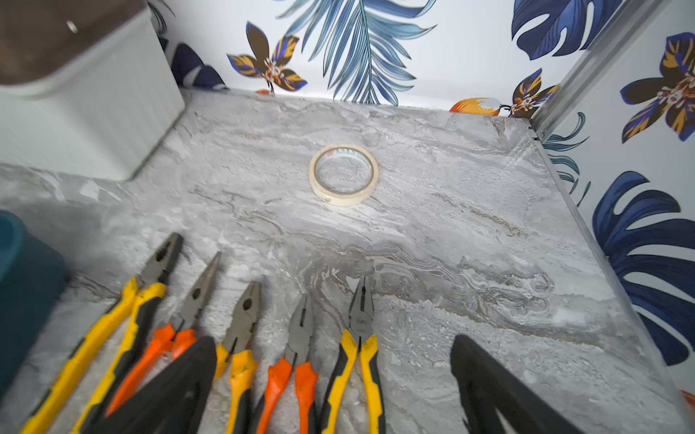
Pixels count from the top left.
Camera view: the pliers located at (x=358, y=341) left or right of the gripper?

Right

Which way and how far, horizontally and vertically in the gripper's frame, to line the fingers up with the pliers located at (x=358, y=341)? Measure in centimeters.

Right 2 centimeters, down 12 centimeters

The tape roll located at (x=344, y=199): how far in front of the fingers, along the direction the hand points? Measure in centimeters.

22 centimeters

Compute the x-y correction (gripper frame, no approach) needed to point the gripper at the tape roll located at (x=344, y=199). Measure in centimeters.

Right 1 centimeter / down 4 centimeters

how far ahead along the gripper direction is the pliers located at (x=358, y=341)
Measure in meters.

0.10 meters

